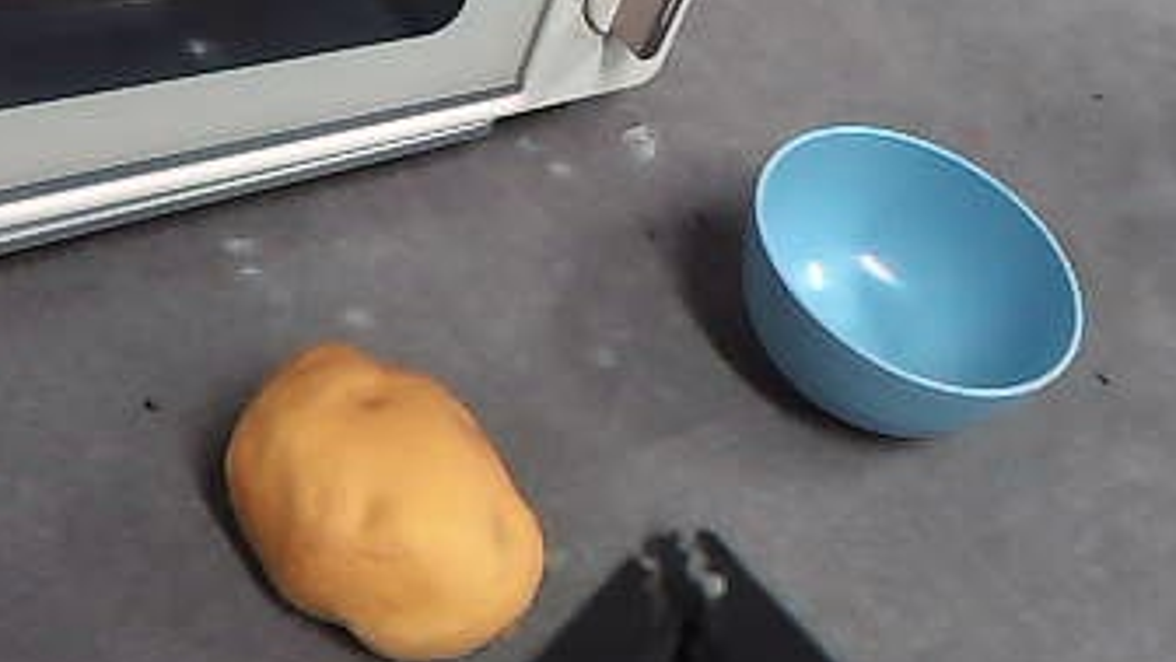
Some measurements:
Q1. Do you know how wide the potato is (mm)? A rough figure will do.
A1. Approximately 67 millimetres

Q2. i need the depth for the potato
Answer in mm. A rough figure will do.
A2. Approximately 396 millimetres

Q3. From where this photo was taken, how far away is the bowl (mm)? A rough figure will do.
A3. Approximately 581 millimetres

